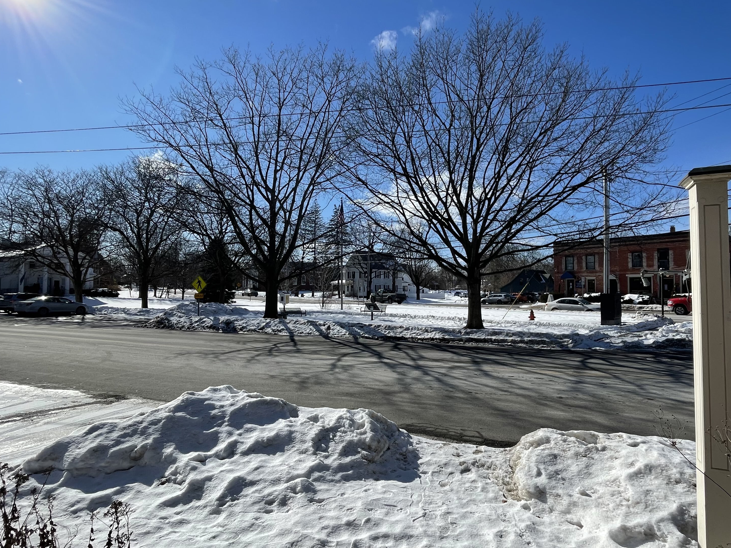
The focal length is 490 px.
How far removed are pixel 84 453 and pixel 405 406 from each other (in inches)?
169

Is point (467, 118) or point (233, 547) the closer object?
point (233, 547)

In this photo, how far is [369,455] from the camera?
4.56 meters

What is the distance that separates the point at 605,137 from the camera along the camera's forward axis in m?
16.6

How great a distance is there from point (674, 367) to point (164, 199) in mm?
29245

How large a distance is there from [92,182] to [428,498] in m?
44.8

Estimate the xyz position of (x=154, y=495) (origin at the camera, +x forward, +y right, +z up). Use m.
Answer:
(3.93, -1.63, -1.73)

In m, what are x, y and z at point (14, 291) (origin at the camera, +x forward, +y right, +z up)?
(59.68, -40.09, -2.08)

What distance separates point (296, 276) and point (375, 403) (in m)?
18.5

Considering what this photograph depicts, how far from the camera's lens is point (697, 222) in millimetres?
2814

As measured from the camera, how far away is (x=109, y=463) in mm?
4396

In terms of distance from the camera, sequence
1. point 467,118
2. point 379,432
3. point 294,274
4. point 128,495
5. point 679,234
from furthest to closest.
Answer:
point 679,234, point 294,274, point 467,118, point 379,432, point 128,495

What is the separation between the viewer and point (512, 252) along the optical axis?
61.4 feet

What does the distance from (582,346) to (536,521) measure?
546 inches

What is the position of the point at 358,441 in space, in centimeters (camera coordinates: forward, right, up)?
(472, -5, -162)

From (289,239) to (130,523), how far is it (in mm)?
24062

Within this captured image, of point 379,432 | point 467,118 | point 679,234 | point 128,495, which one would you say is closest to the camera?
point 128,495

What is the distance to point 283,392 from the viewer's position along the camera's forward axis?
8504 mm

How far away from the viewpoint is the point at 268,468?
4.28 m

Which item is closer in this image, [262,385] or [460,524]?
[460,524]

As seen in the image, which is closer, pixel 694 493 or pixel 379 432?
pixel 694 493

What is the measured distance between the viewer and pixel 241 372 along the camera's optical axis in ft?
34.7

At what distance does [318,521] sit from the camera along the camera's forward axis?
3473mm
